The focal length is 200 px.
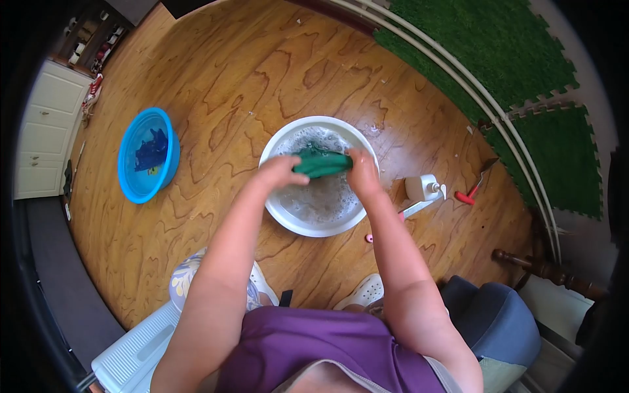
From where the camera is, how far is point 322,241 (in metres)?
0.675

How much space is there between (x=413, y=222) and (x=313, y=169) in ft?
1.484

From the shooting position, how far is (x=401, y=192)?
2.221 ft

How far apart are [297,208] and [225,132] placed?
39.1 cm

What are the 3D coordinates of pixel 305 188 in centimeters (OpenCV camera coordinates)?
(-3.9, -3.1, 58.9)

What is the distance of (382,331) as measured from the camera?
0.807 ft

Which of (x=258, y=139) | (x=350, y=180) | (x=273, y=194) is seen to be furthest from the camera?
(x=258, y=139)

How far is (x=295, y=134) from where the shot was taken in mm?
578

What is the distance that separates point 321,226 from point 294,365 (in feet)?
1.312

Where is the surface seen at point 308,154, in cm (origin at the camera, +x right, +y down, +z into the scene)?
(-3.2, -13.2, 58.4)

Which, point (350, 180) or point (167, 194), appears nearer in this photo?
point (350, 180)

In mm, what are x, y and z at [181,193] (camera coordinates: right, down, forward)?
(-549, -23, 663)

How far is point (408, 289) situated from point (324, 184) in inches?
15.10

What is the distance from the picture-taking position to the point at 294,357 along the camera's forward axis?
179 mm

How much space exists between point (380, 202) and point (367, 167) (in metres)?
0.080

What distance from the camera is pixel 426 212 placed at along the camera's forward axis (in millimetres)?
677

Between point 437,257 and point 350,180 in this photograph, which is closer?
point 350,180

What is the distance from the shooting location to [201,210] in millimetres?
659

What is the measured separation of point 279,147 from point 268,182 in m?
0.249

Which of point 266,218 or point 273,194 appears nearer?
point 273,194

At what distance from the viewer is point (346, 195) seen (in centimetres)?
60.3

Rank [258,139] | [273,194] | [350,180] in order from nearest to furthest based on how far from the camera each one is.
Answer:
[350,180] → [273,194] → [258,139]

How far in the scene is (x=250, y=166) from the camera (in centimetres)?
65.4
